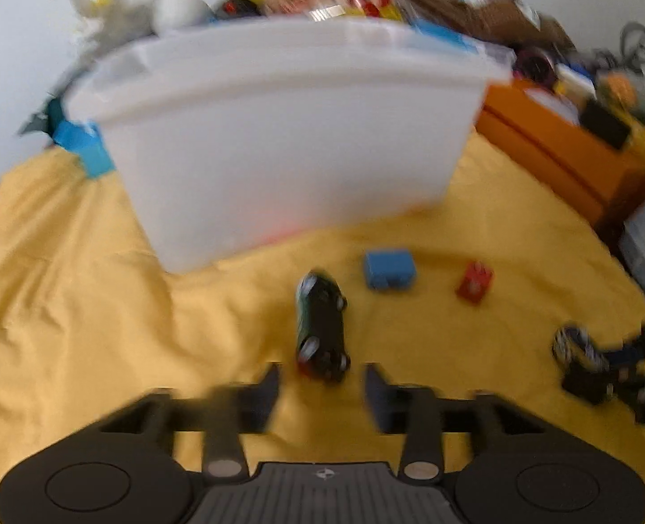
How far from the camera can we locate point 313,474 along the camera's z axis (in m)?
0.056

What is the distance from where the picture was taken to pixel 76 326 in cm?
17.6

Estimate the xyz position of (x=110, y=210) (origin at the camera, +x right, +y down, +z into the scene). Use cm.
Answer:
(-19.2, -5.1, 25.7)

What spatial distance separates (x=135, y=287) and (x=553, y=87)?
61.1 centimetres

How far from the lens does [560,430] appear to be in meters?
0.061

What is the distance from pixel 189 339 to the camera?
0.582 ft

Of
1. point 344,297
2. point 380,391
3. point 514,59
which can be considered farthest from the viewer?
point 514,59

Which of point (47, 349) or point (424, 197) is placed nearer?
point (47, 349)

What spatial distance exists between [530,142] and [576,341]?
0.287 m

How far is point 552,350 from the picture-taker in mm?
188

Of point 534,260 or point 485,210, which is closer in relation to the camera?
point 534,260

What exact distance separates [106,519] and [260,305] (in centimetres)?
16.5

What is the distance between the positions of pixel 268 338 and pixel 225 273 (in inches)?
2.19

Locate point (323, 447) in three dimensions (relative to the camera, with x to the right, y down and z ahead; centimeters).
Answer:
(0.1, 9.1, 14.6)

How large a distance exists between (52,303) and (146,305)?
0.089 metres

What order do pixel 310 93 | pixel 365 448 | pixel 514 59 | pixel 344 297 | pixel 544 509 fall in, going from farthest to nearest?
pixel 514 59, pixel 344 297, pixel 310 93, pixel 365 448, pixel 544 509

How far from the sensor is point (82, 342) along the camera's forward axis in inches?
6.64

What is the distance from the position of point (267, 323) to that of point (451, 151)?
0.656 ft

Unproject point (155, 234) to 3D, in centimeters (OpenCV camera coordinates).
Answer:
(-11.2, -2.1, 20.4)

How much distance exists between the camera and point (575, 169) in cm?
29.6

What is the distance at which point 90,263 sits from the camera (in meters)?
0.213

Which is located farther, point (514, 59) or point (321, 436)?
point (514, 59)

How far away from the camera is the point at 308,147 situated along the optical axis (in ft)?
0.666
